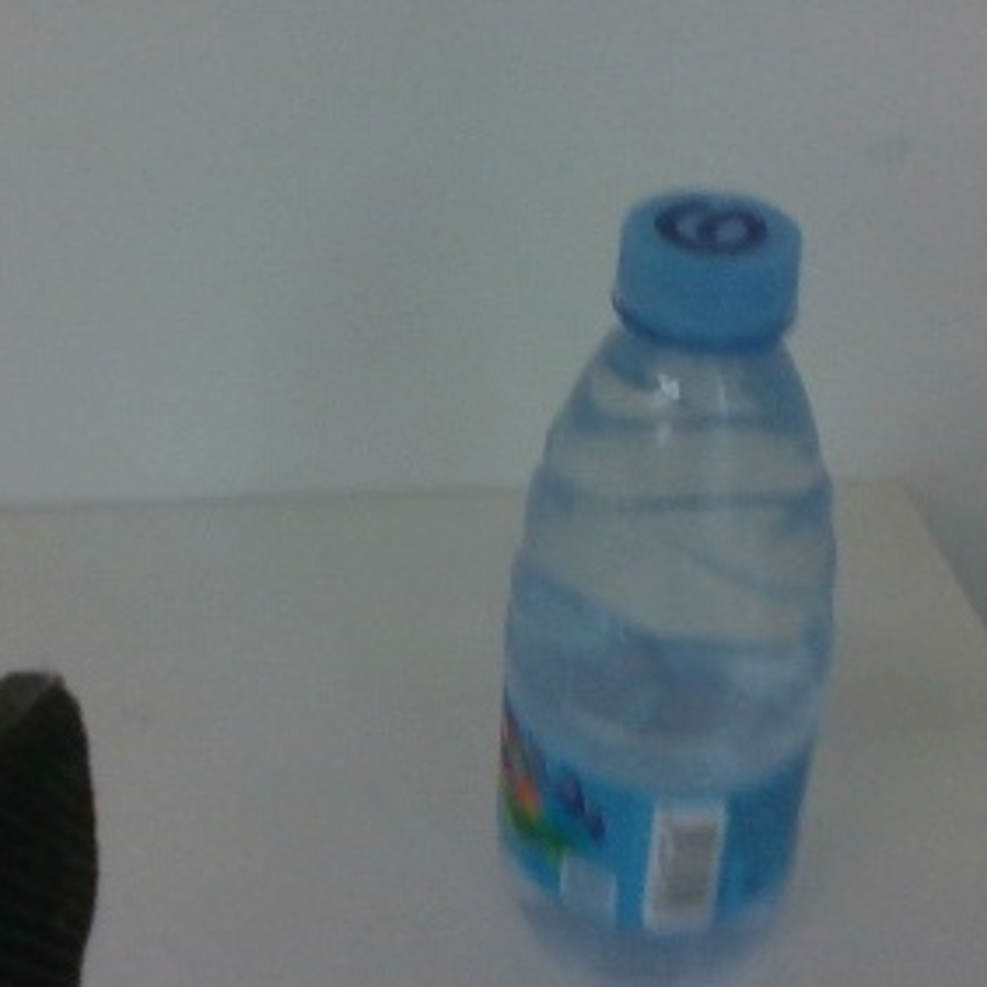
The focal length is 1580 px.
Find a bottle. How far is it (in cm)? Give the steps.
Position in the image: (670, 600)
Opposite edges: (516, 555), (834, 574)
Span in pixels = sqrt((834 - 516)^2 + (574 - 555)^2) = 319 px
Real span: about 6.0 cm
Distance from the camera = focal length * real span / span in pixels = 1580 * 6.0 / 319 = 29.7 cm
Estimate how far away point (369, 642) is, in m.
0.43
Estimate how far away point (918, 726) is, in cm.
41.2
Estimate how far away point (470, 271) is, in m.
0.44
